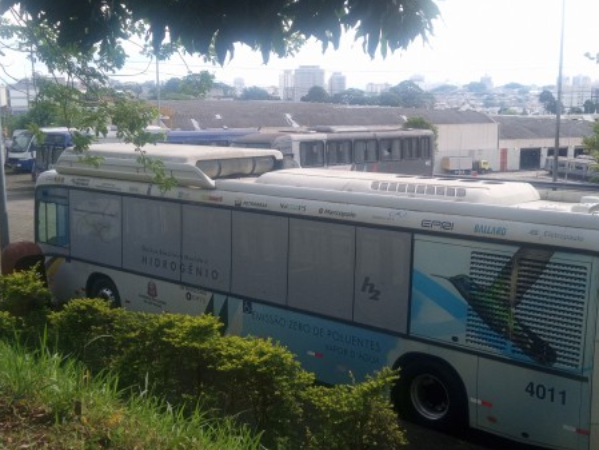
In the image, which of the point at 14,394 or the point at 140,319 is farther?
the point at 140,319

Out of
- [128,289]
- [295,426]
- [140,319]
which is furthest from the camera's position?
[128,289]

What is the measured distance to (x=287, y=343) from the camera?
949 cm

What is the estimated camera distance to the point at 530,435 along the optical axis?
729 centimetres

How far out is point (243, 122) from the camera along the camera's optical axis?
149 feet

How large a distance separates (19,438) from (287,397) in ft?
7.02

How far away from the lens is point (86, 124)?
788 cm

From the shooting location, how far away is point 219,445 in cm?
500

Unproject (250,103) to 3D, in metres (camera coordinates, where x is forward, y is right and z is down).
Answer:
(57.41, -3.59, -8.86)

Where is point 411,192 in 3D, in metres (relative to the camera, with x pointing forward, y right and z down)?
(8.78, 1.27, -0.36)

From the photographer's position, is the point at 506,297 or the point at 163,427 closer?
the point at 163,427

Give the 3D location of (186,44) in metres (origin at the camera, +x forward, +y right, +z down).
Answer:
(5.67, -0.81, -1.29)

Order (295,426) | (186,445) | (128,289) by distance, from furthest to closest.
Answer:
(128,289) > (295,426) > (186,445)

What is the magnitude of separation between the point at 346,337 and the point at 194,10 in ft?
15.1

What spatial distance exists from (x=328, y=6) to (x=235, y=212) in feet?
17.0

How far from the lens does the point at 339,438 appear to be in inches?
227

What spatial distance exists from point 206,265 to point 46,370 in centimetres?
456

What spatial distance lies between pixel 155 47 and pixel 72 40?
0.90 metres

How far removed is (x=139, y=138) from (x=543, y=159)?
4335cm

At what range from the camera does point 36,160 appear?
34802 millimetres

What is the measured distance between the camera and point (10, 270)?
13.4 metres

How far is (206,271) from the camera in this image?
10567mm

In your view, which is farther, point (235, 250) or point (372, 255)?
point (235, 250)
